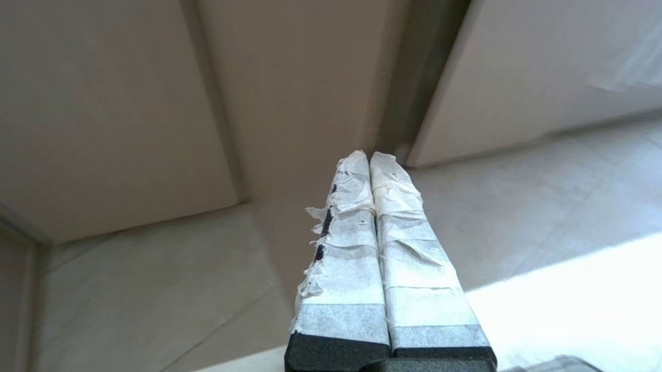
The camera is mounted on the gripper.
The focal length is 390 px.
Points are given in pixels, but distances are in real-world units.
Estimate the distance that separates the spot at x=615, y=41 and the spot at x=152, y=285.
44.1 inches
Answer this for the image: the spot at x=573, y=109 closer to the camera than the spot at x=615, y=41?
No
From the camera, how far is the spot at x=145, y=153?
27.4 inches
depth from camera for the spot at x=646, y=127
48.1 inches
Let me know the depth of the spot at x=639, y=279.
37.2 inches
